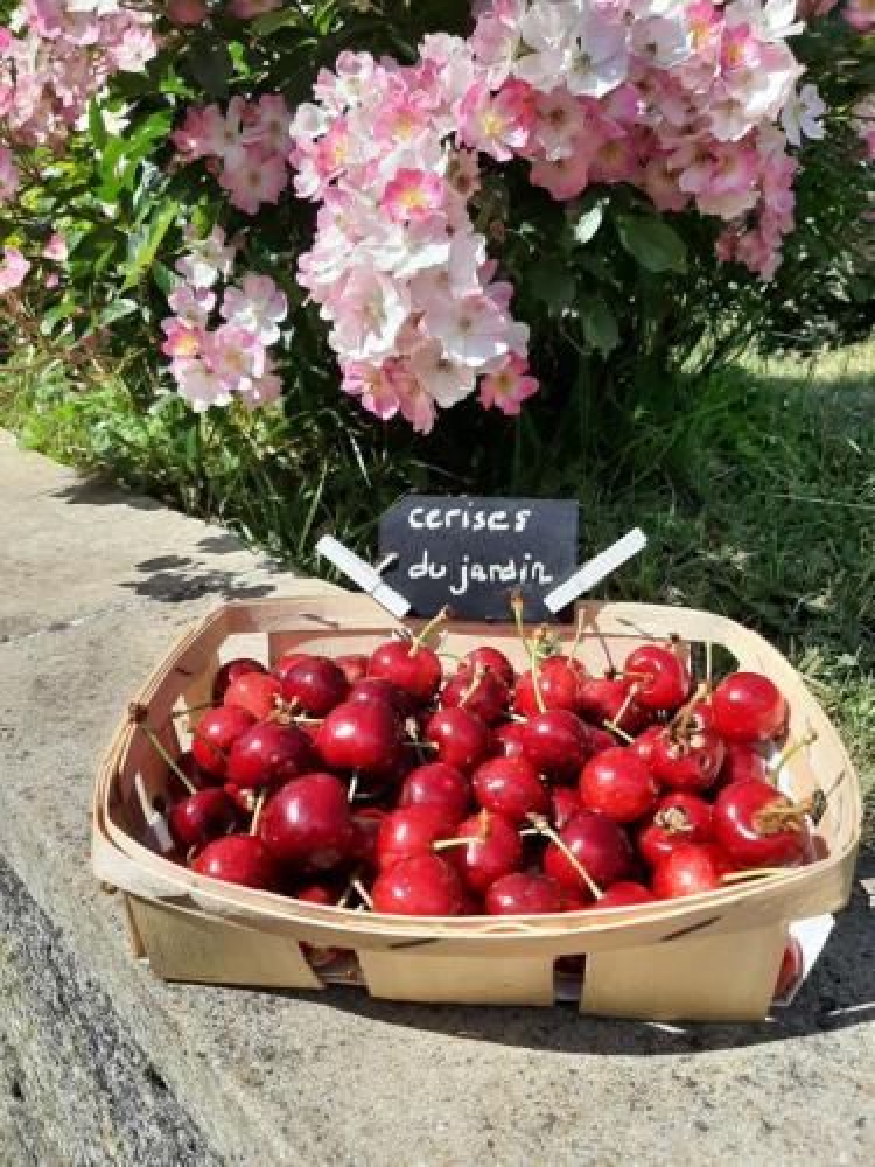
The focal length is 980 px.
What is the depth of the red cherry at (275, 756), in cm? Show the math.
Edges: (228, 755), (314, 755)
Actual span ~ 2.5 cm
Span in the image = 314 - 228 = 86 px
Distance from the camera = focal length * actual span / span in the image = 980 * 2.5 / 86 = 28.5 cm
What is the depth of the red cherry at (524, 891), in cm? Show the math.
Edges: (483, 901), (565, 899)
Actual span ~ 2.1 cm
Span in the image = sqrt((565 - 483)**2 + (901 - 899)**2) = 82 px
Distance from the camera = focal length * actual span / span in the image = 980 * 2.1 / 82 = 25.1 cm
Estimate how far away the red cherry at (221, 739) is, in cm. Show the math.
Edges: (236, 706), (200, 770)
Actual span ~ 2.3 cm
Span in the image = sqrt((236 - 200)**2 + (770 - 706)**2) = 73 px
Distance from the camera = focal length * actual span / span in the image = 980 * 2.3 / 73 = 30.9 cm
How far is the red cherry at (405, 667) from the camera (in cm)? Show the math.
Edges: (373, 651), (438, 690)
Actual span ~ 2.6 cm
Span in the image = sqrt((438 - 373)**2 + (690 - 651)**2) = 76 px
Distance from the camera = focal length * actual span / span in the image = 980 * 2.6 / 76 = 33.5 cm
